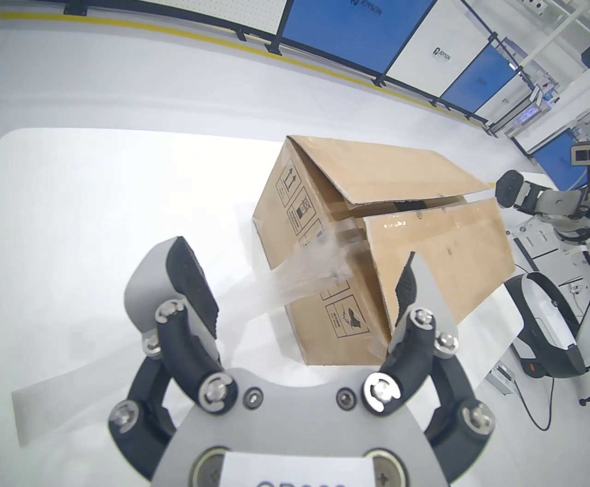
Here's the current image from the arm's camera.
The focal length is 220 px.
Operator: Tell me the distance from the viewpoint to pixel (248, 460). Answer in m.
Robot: Around 0.045 metres.
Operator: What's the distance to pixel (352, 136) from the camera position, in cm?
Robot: Around 185.7 centimetres.
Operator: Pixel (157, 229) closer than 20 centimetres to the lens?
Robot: No.
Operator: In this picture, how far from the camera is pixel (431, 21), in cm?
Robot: Around 210.2 centimetres.
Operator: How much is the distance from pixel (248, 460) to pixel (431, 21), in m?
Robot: Around 3.448 metres.
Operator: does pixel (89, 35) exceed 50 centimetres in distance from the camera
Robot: Yes.
